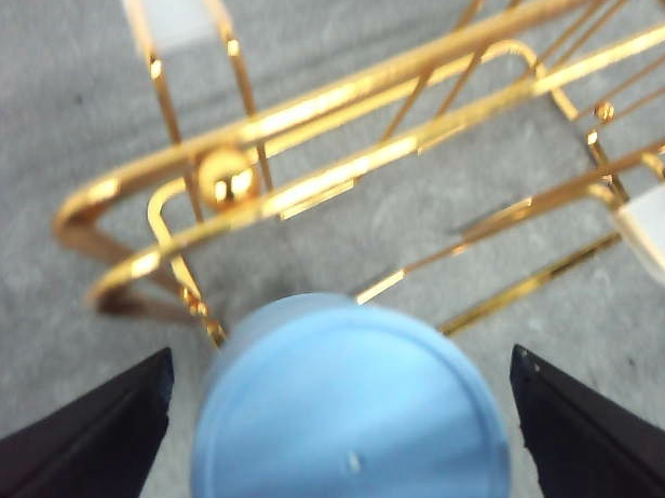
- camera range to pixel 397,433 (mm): 92
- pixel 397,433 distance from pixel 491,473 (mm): 20
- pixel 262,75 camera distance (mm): 266
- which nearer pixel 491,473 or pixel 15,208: pixel 491,473
